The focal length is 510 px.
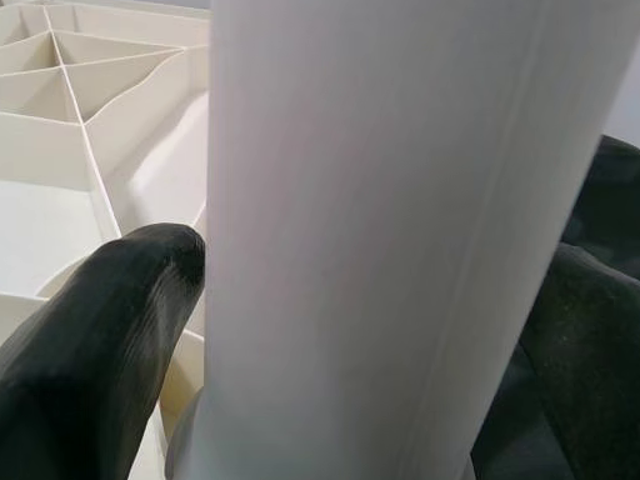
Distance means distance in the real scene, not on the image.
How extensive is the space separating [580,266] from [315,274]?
0.047 meters

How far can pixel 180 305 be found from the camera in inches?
3.22

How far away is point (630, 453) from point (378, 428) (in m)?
0.031

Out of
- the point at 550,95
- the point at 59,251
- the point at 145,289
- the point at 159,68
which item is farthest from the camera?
the point at 159,68

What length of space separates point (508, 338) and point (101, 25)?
44.5cm

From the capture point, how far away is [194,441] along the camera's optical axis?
0.231 feet

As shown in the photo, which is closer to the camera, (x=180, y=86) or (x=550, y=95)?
(x=550, y=95)

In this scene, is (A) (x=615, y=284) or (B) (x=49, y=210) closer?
(A) (x=615, y=284)

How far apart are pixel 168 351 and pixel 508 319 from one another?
1.95 inches

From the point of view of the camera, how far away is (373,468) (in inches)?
2.53

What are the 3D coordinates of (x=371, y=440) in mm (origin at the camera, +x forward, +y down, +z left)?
(62, 24, -6)

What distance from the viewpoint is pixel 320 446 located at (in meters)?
0.062

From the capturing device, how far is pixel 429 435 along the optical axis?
0.212ft

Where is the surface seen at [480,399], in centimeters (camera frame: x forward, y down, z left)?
(6.8, 2.1, -2.1)

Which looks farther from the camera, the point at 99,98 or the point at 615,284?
the point at 99,98

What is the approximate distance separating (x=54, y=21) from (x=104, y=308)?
1.388 ft

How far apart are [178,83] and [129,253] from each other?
0.927 ft

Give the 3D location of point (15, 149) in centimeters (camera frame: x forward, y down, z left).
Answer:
(22.3, -4.1, 13.6)

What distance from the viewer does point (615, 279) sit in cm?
7.4

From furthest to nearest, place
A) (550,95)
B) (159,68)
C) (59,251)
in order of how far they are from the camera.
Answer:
(159,68), (59,251), (550,95)

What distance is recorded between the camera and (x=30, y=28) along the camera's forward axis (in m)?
0.390

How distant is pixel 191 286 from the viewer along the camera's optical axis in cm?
8.8

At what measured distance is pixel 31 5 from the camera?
15.20 inches
